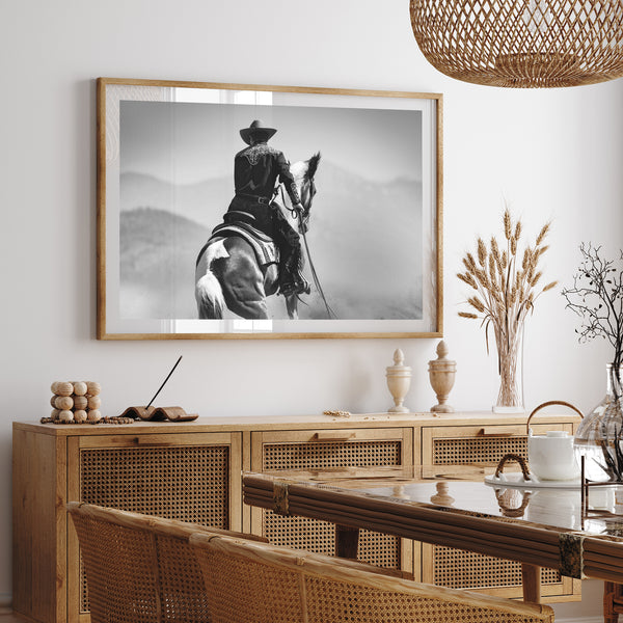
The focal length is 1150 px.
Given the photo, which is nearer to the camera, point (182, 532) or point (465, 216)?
point (182, 532)

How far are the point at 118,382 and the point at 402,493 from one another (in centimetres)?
214

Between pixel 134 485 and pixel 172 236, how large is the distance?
1.03m

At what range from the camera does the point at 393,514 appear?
2.44m

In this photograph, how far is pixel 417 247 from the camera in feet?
15.9

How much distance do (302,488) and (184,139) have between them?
7.28 ft

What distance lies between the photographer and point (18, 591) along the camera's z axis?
427cm

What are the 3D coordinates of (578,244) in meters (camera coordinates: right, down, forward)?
(1.19, -0.30, 5.11)

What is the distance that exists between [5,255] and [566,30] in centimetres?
235

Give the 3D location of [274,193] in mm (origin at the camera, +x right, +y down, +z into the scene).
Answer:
(-150, -478, 4672)

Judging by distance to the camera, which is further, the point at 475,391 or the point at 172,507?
the point at 475,391

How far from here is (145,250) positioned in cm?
452

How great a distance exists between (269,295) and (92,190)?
812 mm

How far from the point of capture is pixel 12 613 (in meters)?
4.29

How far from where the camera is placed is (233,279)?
15.1ft

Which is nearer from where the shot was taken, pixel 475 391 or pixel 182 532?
pixel 182 532

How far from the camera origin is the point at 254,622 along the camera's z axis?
1.98m

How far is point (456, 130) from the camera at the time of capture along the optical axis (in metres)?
4.97

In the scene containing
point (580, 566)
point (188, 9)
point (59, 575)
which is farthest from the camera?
point (188, 9)

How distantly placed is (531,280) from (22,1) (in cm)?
235

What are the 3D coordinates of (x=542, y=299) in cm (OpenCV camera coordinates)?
(101, -5, 505)

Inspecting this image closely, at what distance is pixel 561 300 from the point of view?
5.07 m

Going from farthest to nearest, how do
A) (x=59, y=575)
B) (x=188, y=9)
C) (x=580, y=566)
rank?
(x=188, y=9) → (x=59, y=575) → (x=580, y=566)
